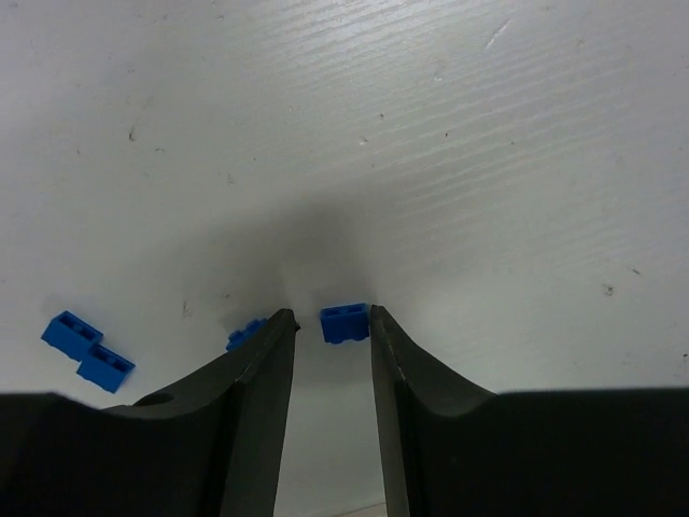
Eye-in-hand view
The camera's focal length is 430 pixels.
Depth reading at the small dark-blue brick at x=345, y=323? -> 15 centimeters
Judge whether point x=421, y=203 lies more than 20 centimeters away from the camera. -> no
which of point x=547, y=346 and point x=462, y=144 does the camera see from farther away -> point x=547, y=346
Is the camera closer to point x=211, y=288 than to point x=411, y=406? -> no
